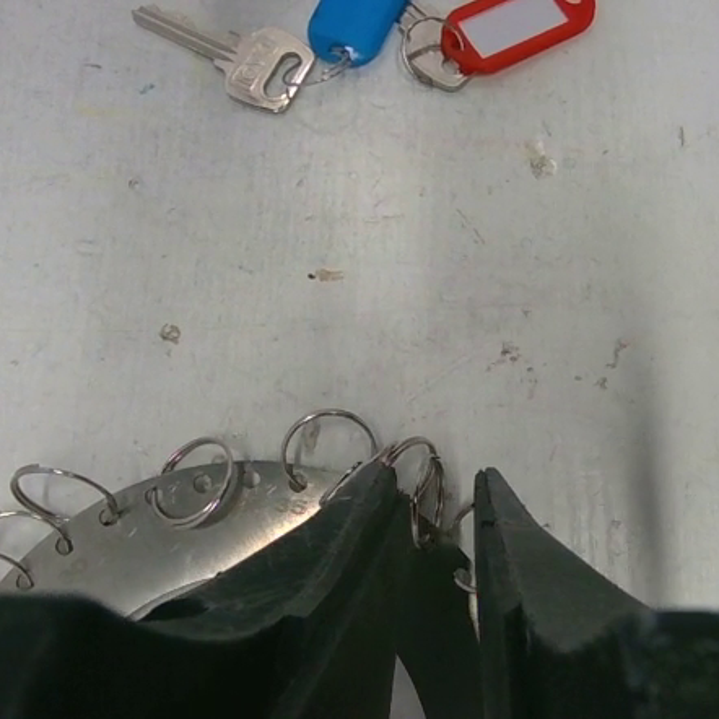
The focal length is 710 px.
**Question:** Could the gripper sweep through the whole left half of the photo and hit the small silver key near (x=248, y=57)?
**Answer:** yes

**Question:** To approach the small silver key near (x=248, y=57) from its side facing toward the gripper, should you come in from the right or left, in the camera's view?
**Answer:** right

